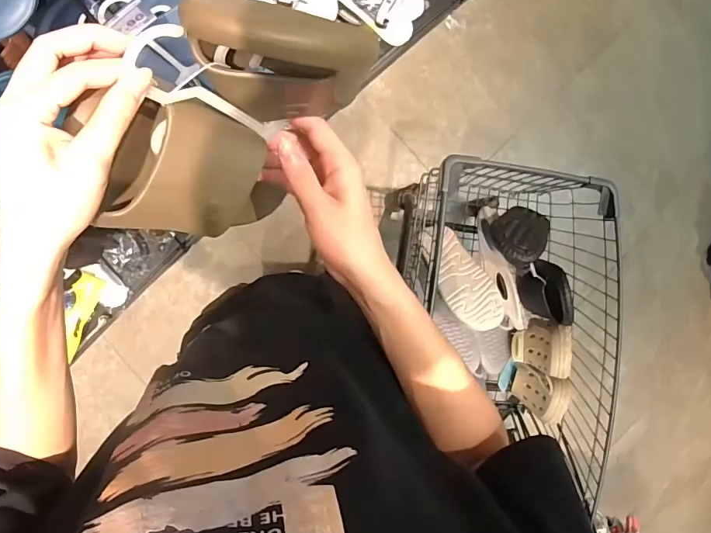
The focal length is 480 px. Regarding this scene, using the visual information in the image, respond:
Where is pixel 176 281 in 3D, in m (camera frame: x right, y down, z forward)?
(-0.585, 0.047, 1.494)

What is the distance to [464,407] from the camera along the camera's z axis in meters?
0.403

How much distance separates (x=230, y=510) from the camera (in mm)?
242

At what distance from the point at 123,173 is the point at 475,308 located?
75.0 centimetres

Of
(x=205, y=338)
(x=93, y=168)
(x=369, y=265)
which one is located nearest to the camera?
(x=93, y=168)

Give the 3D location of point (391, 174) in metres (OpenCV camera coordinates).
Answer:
(0.124, -0.295, 1.531)

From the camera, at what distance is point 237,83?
28.9 cm

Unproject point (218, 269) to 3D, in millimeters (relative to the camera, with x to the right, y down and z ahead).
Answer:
(-446, 9, 1517)

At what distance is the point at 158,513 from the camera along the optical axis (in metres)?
0.228

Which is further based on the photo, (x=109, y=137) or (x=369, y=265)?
(x=369, y=265)

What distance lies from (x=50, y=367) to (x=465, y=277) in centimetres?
81.7

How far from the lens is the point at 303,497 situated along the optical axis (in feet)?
0.836

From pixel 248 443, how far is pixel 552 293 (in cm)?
72.5

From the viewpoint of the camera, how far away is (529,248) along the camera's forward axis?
34.04 inches

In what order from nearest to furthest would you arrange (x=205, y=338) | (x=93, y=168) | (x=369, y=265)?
1. (x=93, y=168)
2. (x=369, y=265)
3. (x=205, y=338)

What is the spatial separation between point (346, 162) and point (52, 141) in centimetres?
21.8

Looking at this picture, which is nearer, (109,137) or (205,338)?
(109,137)

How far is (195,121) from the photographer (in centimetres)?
29.3

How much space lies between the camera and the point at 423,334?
1.289ft

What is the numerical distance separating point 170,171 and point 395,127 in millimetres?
1297

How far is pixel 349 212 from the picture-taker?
1.193ft

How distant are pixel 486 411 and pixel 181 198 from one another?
0.318 m
